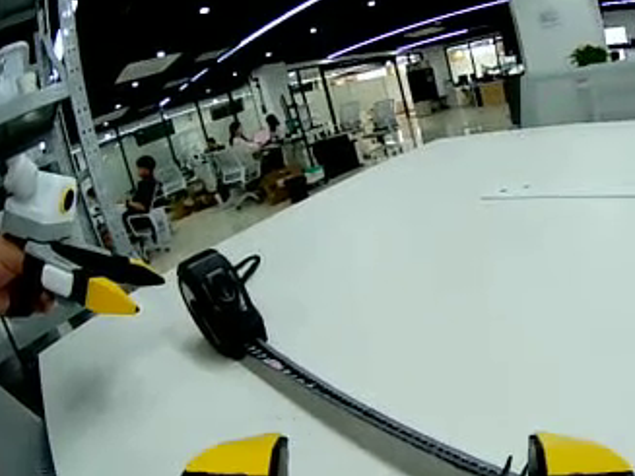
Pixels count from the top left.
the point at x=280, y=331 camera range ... 36.0 cm.
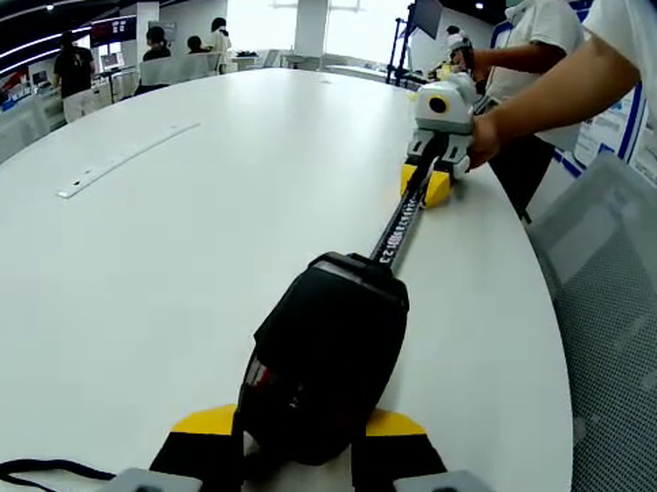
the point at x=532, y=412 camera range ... 13.9 cm.
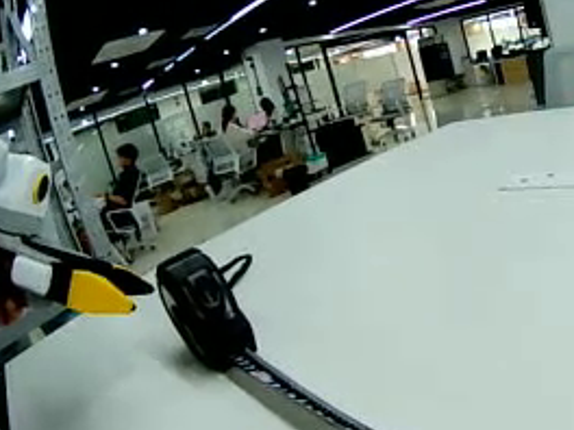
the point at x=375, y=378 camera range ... 26.0 cm.
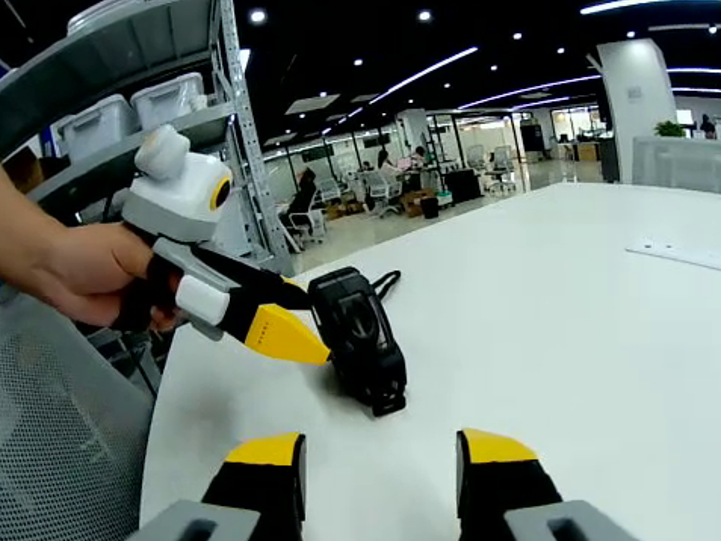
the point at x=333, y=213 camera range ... 538.8 cm.
